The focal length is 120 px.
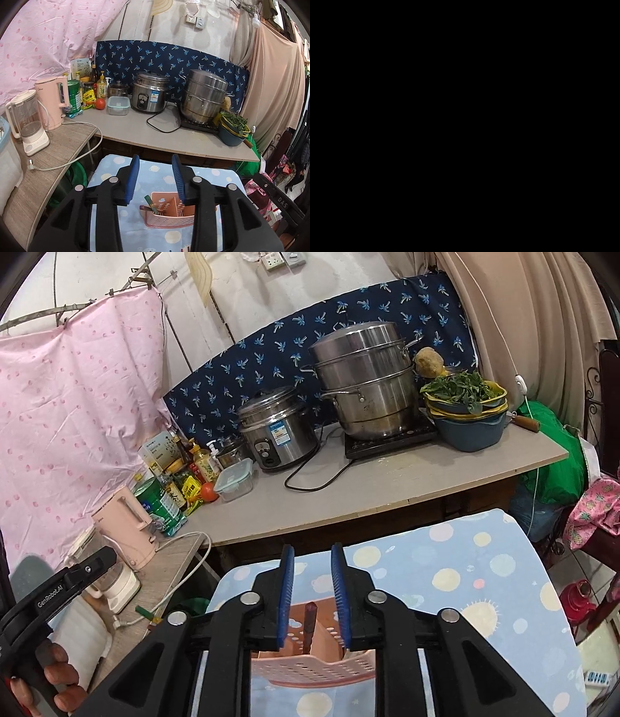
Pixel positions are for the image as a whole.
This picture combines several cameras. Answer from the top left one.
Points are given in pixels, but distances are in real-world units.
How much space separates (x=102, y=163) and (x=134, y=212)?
244 mm

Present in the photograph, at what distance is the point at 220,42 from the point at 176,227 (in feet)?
4.54

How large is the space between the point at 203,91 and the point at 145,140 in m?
0.42

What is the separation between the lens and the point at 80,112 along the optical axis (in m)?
0.65

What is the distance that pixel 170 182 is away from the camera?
43.1 cm

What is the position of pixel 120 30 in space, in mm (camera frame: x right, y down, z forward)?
(-333, -912, 826)

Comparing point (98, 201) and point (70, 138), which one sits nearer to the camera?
point (98, 201)

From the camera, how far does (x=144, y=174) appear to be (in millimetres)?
446

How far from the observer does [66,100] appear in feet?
1.47

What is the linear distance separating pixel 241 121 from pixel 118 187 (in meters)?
0.74

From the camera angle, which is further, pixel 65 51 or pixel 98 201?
pixel 65 51

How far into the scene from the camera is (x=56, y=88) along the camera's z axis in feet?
1.27

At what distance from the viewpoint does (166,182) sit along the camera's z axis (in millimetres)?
426

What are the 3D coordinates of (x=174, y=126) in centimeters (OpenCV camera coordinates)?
(11.9, 0.6, 74.7)

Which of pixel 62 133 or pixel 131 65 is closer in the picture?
pixel 62 133

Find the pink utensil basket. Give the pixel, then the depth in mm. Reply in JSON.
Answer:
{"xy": [170, 217], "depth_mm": 193}

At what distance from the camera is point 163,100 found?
0.82 m

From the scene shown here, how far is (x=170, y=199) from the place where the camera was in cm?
26.3
